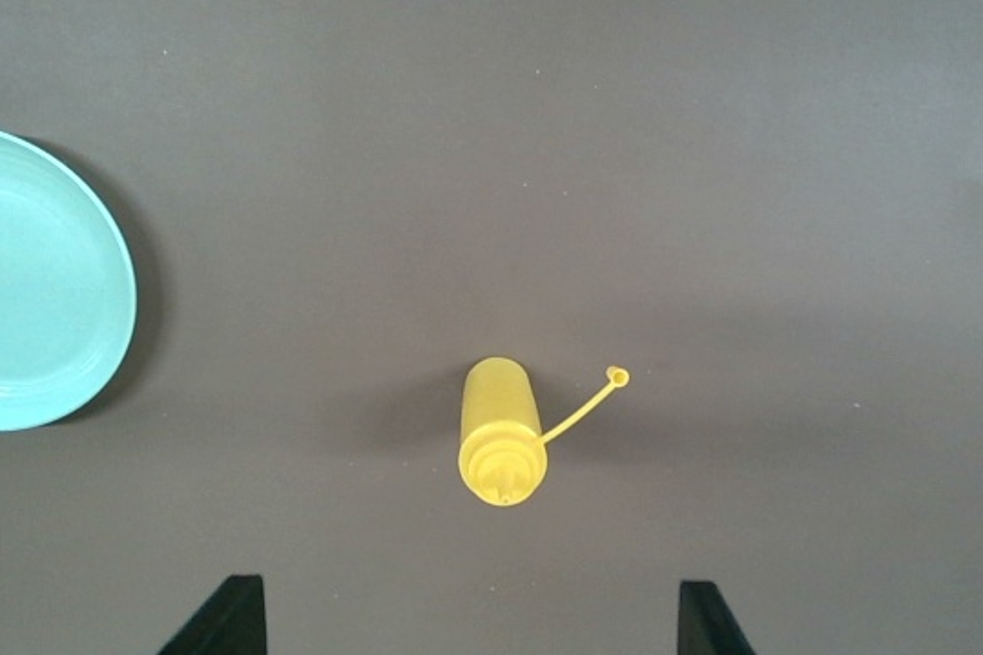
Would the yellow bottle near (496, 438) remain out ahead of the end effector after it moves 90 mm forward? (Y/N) Y.
